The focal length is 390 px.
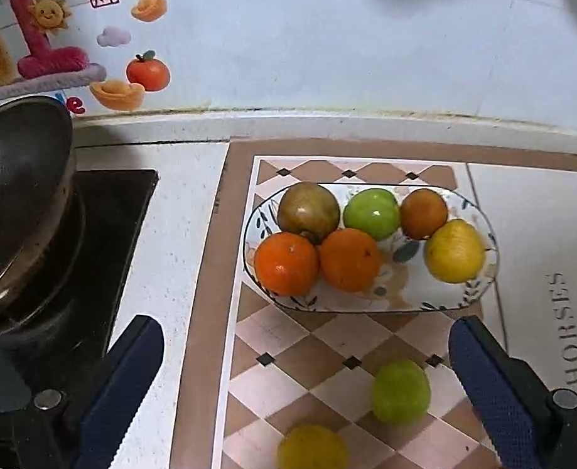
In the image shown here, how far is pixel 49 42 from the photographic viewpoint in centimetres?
40.2

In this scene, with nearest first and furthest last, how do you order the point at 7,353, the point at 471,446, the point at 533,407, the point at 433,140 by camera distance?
the point at 533,407, the point at 471,446, the point at 7,353, the point at 433,140

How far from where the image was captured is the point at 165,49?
0.425m

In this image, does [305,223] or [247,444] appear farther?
[305,223]

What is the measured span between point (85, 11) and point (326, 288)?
17.30 inches

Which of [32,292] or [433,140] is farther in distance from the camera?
[433,140]

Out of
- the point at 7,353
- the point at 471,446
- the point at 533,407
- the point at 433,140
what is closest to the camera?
the point at 533,407

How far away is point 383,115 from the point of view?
48.9 centimetres

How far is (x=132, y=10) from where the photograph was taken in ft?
1.226

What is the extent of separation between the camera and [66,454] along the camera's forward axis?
5.9 centimetres

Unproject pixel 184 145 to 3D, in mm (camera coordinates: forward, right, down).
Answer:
(538, -153, -128)

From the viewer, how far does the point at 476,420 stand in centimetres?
31.6

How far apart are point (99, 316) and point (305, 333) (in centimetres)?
23.2

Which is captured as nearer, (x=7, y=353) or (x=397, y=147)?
(x=7, y=353)

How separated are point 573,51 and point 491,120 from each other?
0.164 meters

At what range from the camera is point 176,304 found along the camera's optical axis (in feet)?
1.331

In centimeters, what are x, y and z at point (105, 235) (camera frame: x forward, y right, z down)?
(45.4, -23.4, 0.4)

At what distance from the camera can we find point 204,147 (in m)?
0.534

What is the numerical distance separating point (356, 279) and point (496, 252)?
17.0cm

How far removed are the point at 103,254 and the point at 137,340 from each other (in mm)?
389

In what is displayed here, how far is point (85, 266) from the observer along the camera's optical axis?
0.429m

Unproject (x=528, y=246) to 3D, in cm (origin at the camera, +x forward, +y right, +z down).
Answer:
(41.6, 30.0, 1.9)

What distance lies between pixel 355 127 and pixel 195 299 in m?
0.305
